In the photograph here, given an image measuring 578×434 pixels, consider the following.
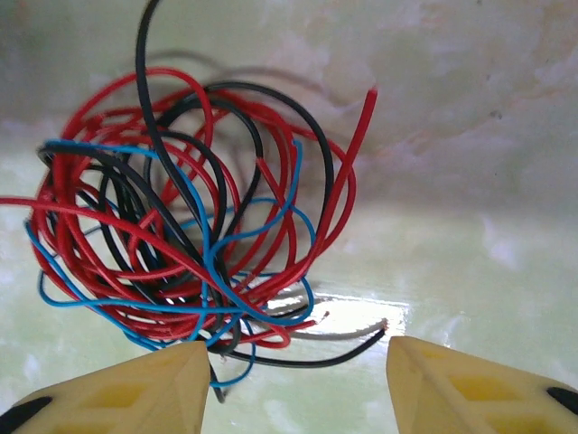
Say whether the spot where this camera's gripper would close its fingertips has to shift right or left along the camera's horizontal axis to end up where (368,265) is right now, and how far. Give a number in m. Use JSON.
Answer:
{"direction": "right", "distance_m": 0.033}

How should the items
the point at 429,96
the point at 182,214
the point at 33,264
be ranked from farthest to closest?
the point at 33,264 → the point at 182,214 → the point at 429,96

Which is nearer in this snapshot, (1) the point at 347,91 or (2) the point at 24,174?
(1) the point at 347,91

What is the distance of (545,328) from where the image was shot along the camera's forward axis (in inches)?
5.85

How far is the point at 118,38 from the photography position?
163 millimetres

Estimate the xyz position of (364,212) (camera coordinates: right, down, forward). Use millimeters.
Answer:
(32, -2, 155)

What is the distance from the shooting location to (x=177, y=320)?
0.146 metres

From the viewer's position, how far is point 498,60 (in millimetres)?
134

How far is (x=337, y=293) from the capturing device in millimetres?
165

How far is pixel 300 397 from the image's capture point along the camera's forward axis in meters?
0.180

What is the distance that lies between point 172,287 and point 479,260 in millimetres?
134

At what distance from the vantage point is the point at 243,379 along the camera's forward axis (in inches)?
7.26

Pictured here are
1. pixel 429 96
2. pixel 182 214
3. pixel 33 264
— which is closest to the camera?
pixel 429 96

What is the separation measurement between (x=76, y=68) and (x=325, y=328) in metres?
0.176

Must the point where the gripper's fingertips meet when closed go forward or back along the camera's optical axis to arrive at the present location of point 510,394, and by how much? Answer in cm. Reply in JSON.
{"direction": "back", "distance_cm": 2.9}

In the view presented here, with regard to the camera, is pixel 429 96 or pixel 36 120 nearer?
pixel 429 96

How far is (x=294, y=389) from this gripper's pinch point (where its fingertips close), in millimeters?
101

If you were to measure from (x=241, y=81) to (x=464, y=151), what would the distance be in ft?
0.322

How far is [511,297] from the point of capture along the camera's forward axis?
149 millimetres

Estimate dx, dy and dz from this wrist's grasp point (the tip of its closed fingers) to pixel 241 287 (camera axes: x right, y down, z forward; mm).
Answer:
(-23, -7, 56)

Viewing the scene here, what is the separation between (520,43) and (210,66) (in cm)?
12.5

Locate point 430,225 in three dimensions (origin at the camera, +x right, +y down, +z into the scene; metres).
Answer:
(0.060, 0.003, 0.151)

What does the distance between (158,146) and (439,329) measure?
14.1cm

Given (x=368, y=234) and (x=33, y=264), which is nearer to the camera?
(x=368, y=234)

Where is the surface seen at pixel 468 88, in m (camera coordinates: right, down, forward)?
(0.070, -0.051, 0.138)

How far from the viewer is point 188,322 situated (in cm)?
14.6

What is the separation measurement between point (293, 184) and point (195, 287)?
0.062 metres
